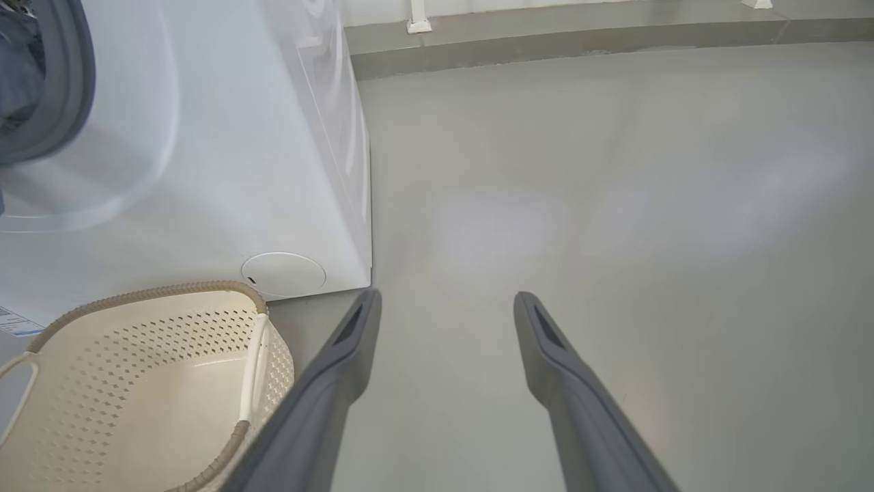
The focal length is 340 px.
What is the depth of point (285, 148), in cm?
29.1
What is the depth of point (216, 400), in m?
0.409
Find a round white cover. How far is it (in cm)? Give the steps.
Location: (283, 273)
Edge pixels: (242, 275), (325, 275)
Apparent span = 325 - 242 = 83 px
Actual span ≈ 10.0 cm
Distance from the camera = focal length × actual span / apparent span = 340 × 10.0 / 83 = 41.0 cm
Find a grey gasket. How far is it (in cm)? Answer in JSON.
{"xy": [69, 89], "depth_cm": 24.2}
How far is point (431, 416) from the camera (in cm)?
37.5
